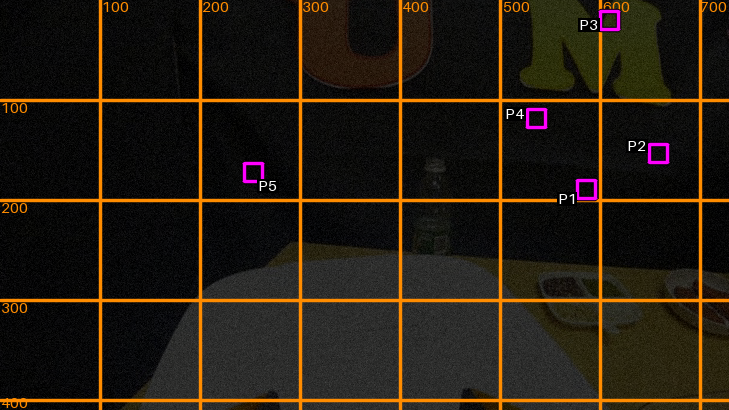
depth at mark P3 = 57 centimeters
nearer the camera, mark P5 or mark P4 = Mark P4
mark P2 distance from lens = 61 centimeters
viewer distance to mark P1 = 68 centimeters
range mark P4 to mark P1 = 19 centimeters
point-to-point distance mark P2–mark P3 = 33 centimeters
